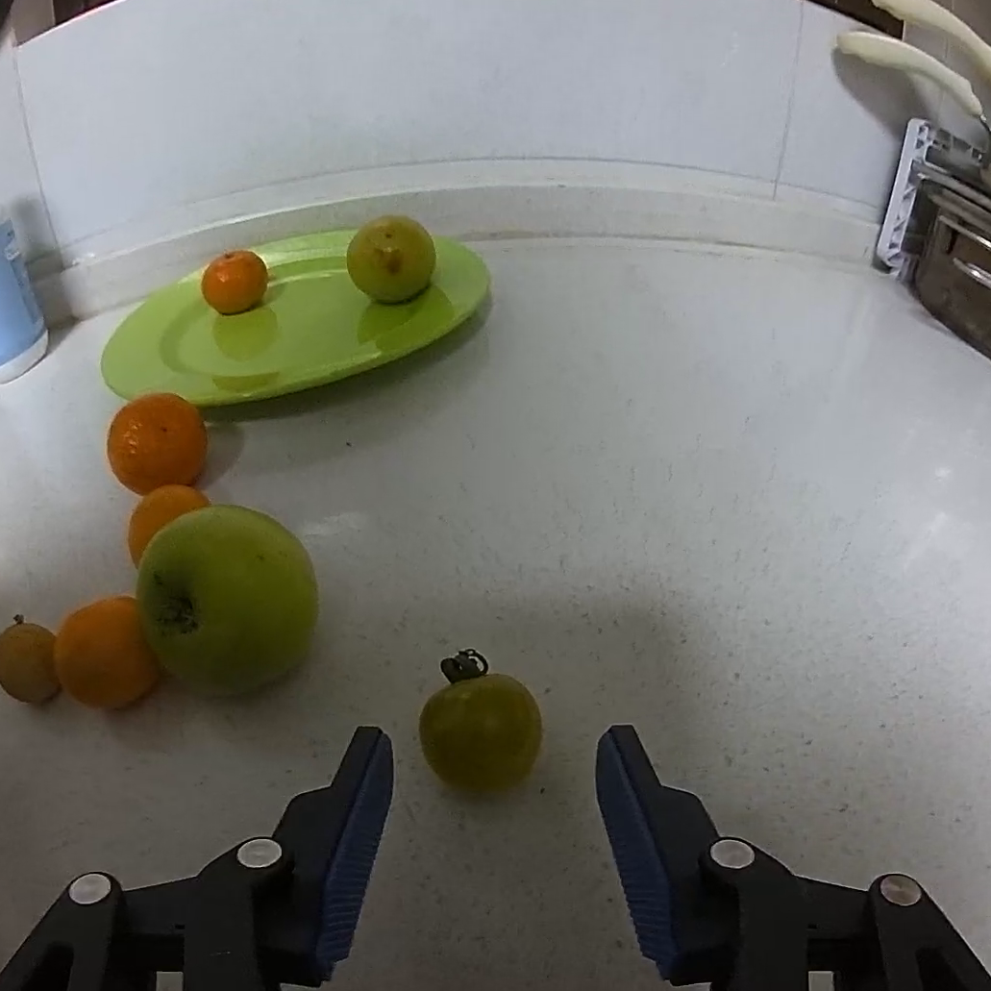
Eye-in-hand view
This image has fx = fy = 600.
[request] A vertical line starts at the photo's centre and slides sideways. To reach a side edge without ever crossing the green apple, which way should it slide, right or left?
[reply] right
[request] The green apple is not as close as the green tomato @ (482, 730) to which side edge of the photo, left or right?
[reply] right
